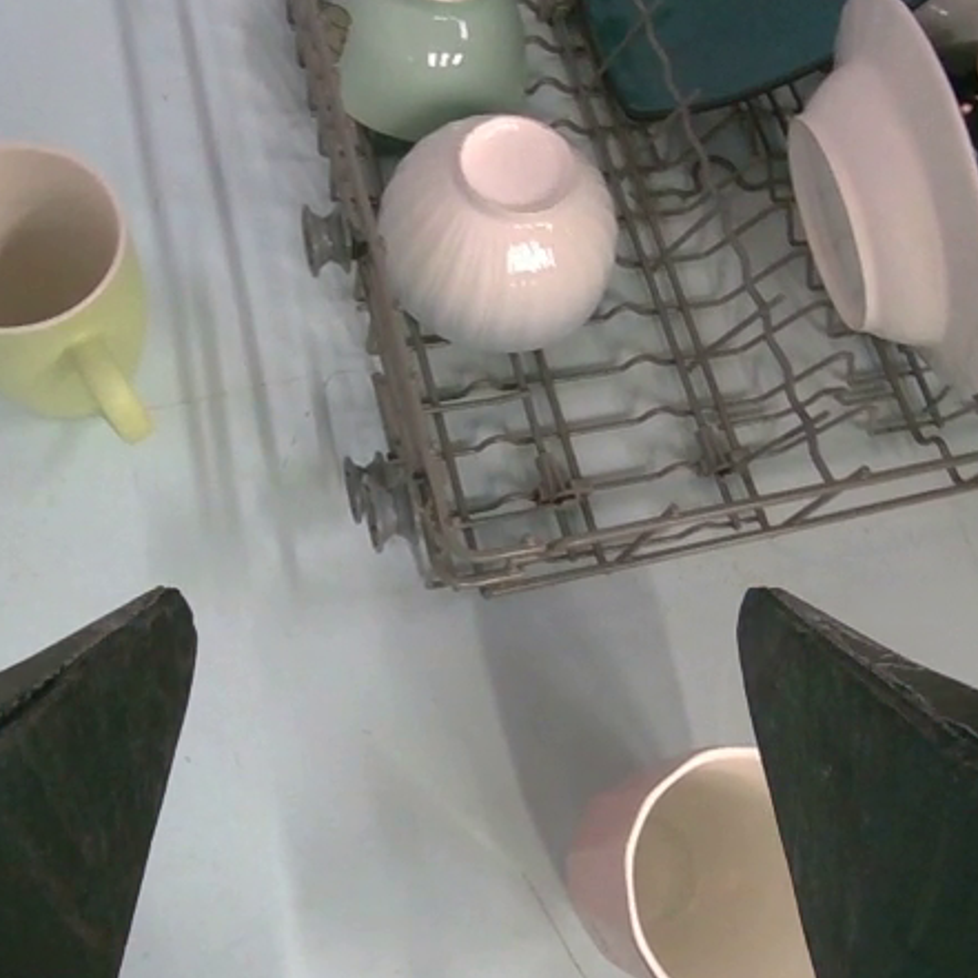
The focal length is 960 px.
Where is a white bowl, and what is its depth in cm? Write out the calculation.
Location: (495, 200)
Edge pixels: (498, 116), (498, 351)
Apparent size = 351 - 116 = 235 px
Physical size: about 10.4 cm
Distance from the camera = focal length * physical size / apparent size = 960 * 10.4 / 235 = 42.5 cm
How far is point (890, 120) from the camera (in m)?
0.36
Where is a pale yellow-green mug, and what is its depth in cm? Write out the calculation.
Location: (12, 245)
Edge pixels: (12, 144), (25, 405)
Apparent size = sqrt((25 - 12)^2 + (405 - 144)^2) = 261 px
Physical size: about 9.9 cm
Distance from the camera = focal length * physical size / apparent size = 960 * 9.9 / 261 = 36.4 cm
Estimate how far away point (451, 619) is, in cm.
42.6
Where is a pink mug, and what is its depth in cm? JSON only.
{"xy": [684, 901], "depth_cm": 38.3}
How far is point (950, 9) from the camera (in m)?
0.54
